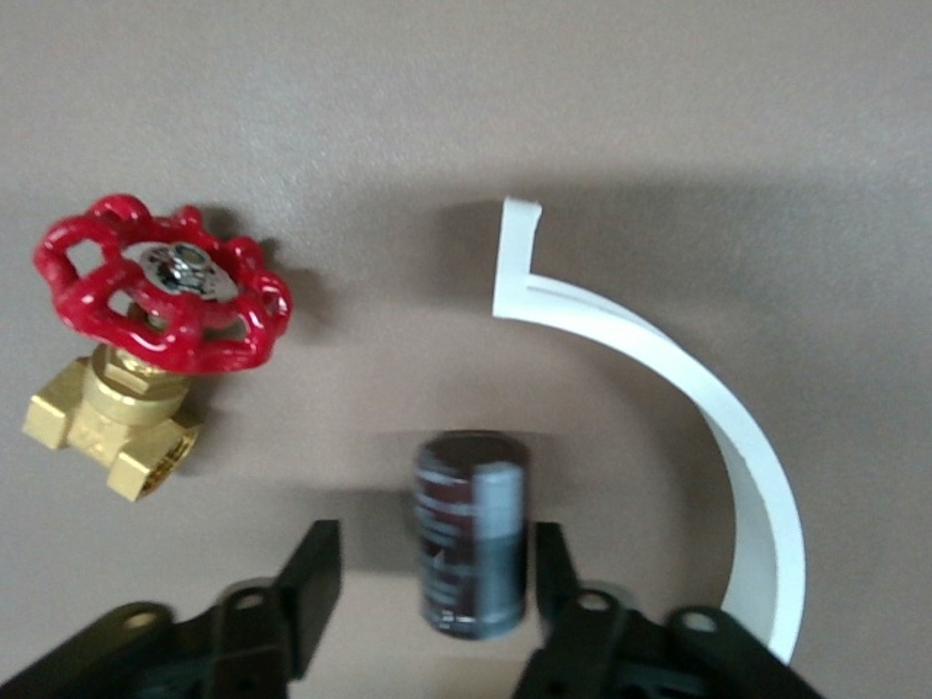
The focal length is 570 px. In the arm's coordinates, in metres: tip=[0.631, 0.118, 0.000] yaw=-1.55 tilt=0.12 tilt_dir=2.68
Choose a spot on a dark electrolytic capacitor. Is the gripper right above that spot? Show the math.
Dark electrolytic capacitor: at (469, 532)
Where the gripper would land: (435, 569)
Offset right in the image: about 0.011 m
Offset up in the image: about 0.024 m
Image right, in the arm's axes = (cos(yaw), sin(yaw)) = (cos(-1.55), sin(-1.55)) = (0.021, -1.000)
Image up, in the arm's axes = (-sin(yaw), cos(yaw)) = (1.000, 0.021)
Move = offset right * image right + offset up * image up = 0.011 * (0.021, -1.000) + 0.024 * (1.000, 0.021) = (0.024, -0.010) m
Goal = tip + move = (0.631, 0.118) + (0.024, -0.010) = (0.655, 0.108) m
Distance to move = sqrt(0.024^2 + (-0.010)^2) = 0.026 m
Lined up (within 0.02 m)? 0.026 >= 0.02, so no
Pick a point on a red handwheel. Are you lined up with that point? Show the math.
Red handwheel: at (147, 335)
Where the gripper would land: (435, 569)
Offset right in the image: about -0.049 m
Offset up in the image: about 0.076 m
Image right, in the arm's axes = (cos(yaw), sin(yaw)) = (cos(-1.55), sin(-1.55)) = (0.021, -1.000)
Image up, in the arm's axes = (-sin(yaw), cos(yaw)) = (1.000, 0.021)
Move = offset right * image right + offset up * image up = -0.049 * (0.021, -1.000) + 0.076 * (1.000, 0.021) = (0.075, 0.051) m
Goal = tip + move = (0.631, 0.118) + (0.075, 0.051) = (0.706, 0.169) m
Distance to move = sqrt(0.075^2 + 0.051^2) = 0.091 m
Lined up (within 0.02 m)? 0.091 >= 0.02, so no
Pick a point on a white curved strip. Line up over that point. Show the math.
White curved strip: at (699, 393)
Where the gripper would land: (435, 569)
Offset right in the image: about 0.065 m
Offset up in the image: about 0.058 m
Image right, in the arm's axes = (cos(yaw), sin(yaw)) = (cos(-1.55), sin(-1.55)) = (0.021, -1.000)
Image up, in the arm's axes = (-sin(yaw), cos(yaw)) = (1.000, 0.021)
Move = offset right * image right + offset up * image up = 0.065 * (0.021, -1.000) + 0.058 * (1.000, 0.021) = (0.059, -0.064) m
Goal = tip + move = (0.631, 0.118) + (0.059, -0.064) = (0.690, 0.054) m
Distance to move = sqrt(0.059^2 + (-0.064)^2) = 0.087 m
Already lined up (within 0.02 m)? 0.087 >= 0.02, so no
